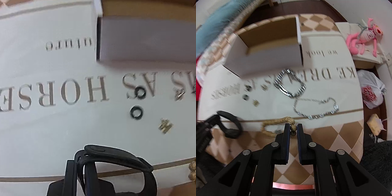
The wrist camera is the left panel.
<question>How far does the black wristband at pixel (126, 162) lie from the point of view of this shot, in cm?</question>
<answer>13.3</answer>
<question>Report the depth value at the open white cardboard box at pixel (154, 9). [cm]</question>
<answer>24.6</answer>
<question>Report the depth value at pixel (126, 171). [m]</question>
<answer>0.169</answer>
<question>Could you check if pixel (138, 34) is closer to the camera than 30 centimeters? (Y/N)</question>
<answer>Y</answer>
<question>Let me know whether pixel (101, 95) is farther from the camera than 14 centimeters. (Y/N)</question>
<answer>Y</answer>
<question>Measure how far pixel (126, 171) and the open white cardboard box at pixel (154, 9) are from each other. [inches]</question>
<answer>8.7</answer>
